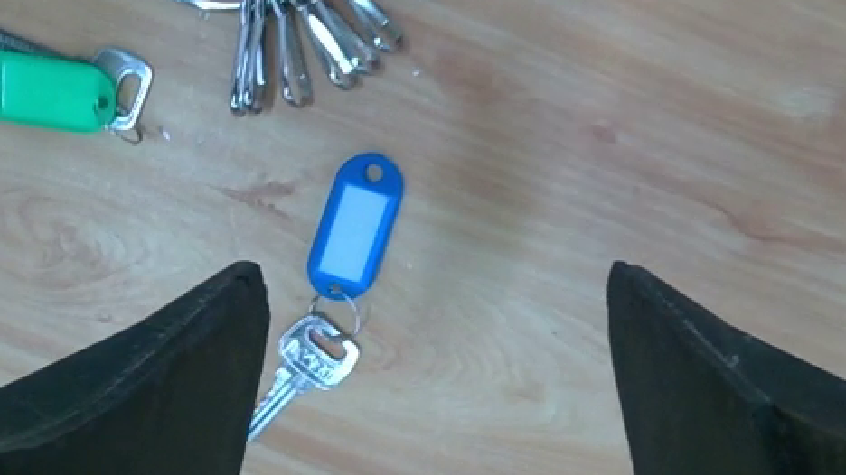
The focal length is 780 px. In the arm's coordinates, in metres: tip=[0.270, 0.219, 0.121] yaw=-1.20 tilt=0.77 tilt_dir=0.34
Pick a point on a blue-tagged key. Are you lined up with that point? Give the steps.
Blue-tagged key: pixel (371, 185)
Where the gripper would land, going straight down: (417, 207)
Offset right in the image ≈ -0.015 m
Offset up in the image ≈ 0.008 m
Image right, in the arm's axes = (cos(yaw), sin(yaw)) = (cos(-1.20), sin(-1.20)) = (0.362, -0.932)
Image up, in the arm's axes = (-sin(yaw), cos(yaw)) = (0.932, 0.362)
Move = offset right × image right + offset up × image up = -0.015 × (0.362, -0.932) + 0.008 × (0.932, 0.362) = (0.002, 0.017) m
New position = tip + move = (0.270, 0.219) + (0.002, 0.017) = (0.272, 0.236) m
Distance to move = √(0.002² + 0.017²) = 0.017 m
Lined up (within 0.02 m)? 0.017 < 0.02, so yes
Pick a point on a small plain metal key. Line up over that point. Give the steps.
Small plain metal key: pixel (317, 351)
Where the gripper would land, going straight down: (417, 207)
Offset right in the image ≈ -0.035 m
Offset up in the image ≈ -0.048 m
Image right, in the arm's axes = (cos(yaw), sin(yaw)) = (cos(-1.20), sin(-1.20)) = (0.362, -0.932)
Image up, in the arm's axes = (-sin(yaw), cos(yaw)) = (0.932, 0.362)
Move = offset right × image right + offset up × image up = -0.035 × (0.362, -0.932) + (-0.048) × (0.932, 0.362) = (-0.057, 0.015) m
New position = tip + move = (0.270, 0.219) + (-0.057, 0.015) = (0.213, 0.234) m
Distance to move = √((-0.057)² + 0.015²) = 0.059 m
Lined up before the move (within 0.02 m)? 0.059 ≥ 0.02, so no
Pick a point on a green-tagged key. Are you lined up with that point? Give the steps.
Green-tagged key: pixel (40, 91)
Where the gripper would land, going straight down: (417, 207)
Offset right in the image ≈ -0.117 m
Offset up in the image ≈ 0.039 m
Image right, in the arm's axes = (cos(yaw), sin(yaw)) = (cos(-1.20), sin(-1.20)) = (0.362, -0.932)
Image up, in the arm's axes = (-sin(yaw), cos(yaw)) = (0.932, 0.362)
Move = offset right × image right + offset up × image up = -0.117 × (0.362, -0.932) + 0.039 × (0.932, 0.362) = (-0.006, 0.123) m
New position = tip + move = (0.270, 0.219) + (-0.006, 0.123) = (0.264, 0.342) m
Distance to move = √((-0.006)² + 0.123²) = 0.123 m
Lined up (within 0.02 m)? 0.123 ≥ 0.02, so no
